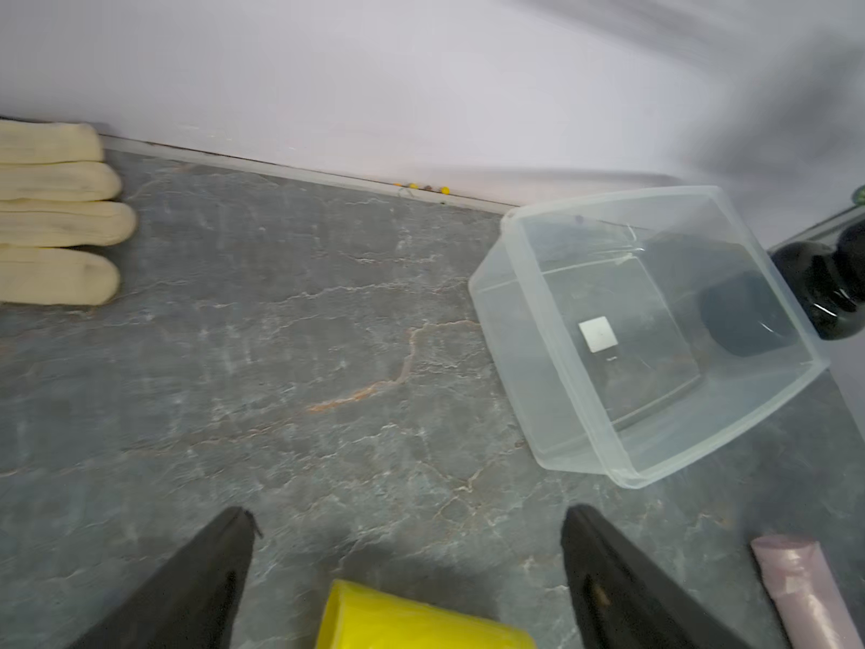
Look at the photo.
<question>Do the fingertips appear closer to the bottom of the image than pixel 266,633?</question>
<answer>no</answer>
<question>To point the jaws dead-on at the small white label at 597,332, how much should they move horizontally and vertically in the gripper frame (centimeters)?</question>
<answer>right 20.9cm, down 9.6cm</answer>
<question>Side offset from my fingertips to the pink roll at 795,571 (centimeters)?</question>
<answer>right 33.4cm</answer>
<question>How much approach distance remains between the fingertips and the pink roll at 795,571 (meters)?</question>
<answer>about 0.121m</answer>
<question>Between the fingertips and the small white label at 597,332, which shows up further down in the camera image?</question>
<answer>the fingertips</answer>
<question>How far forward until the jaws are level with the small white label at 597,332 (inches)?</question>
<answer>about 10.8in</answer>
